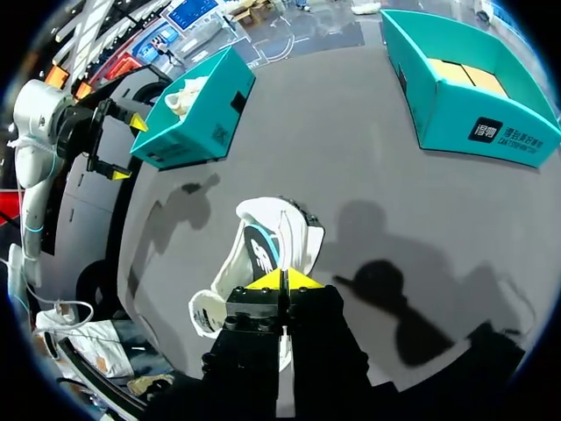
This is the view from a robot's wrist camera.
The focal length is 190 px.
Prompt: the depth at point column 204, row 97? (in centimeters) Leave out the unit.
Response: 32.5

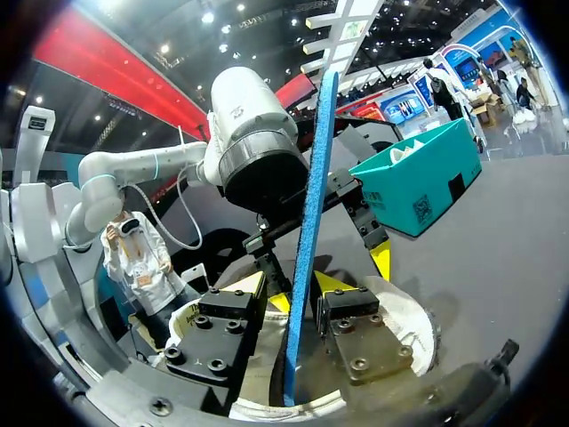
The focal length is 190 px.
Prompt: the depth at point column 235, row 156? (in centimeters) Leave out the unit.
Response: 13.2

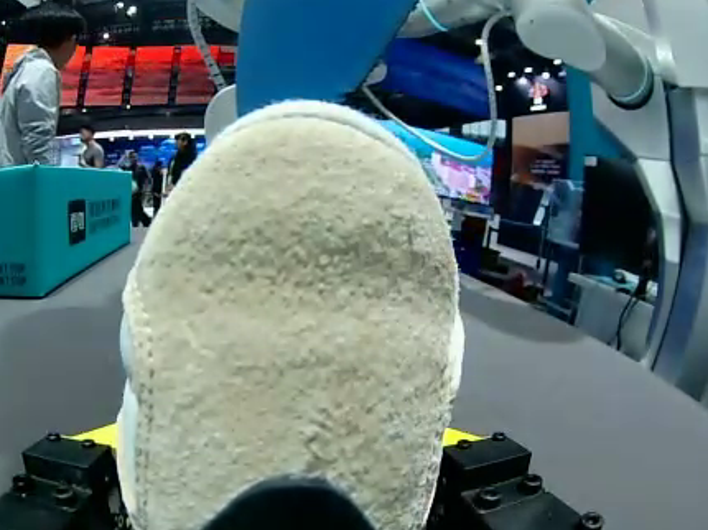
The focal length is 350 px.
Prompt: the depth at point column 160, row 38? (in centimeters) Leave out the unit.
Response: 390.4

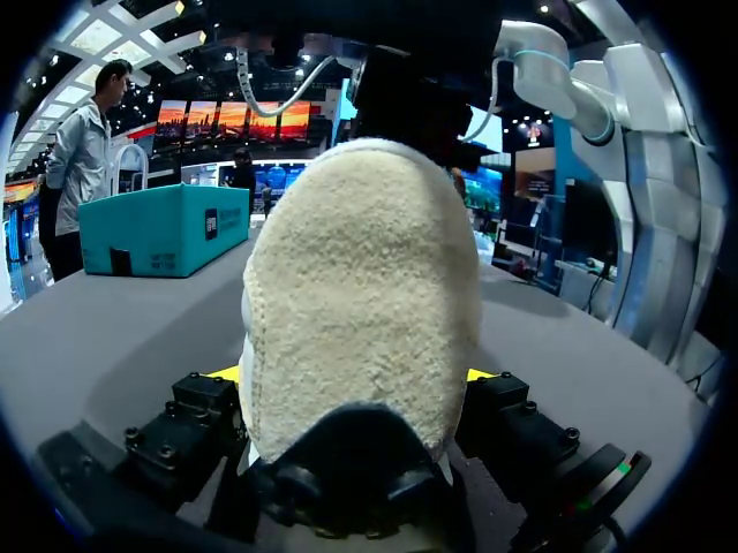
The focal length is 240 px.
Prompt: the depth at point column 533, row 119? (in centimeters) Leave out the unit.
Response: 297.2

